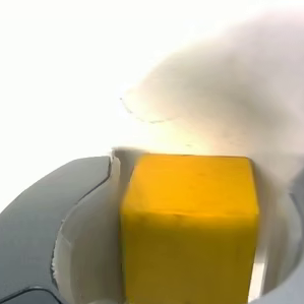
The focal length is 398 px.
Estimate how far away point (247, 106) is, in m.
0.133
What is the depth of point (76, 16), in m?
0.129
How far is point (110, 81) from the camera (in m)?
0.138
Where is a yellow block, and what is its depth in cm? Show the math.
Position in the image: (189, 240)
Endpoints: (120, 231), (257, 236)
Span in pixels = √((257 - 120)² + (236 - 231)²) = 137 px
Physical span ≈ 4.0 cm
Distance from the camera = focal length · physical span / span in pixels = 398 · 4.0 / 137 = 11.6 cm
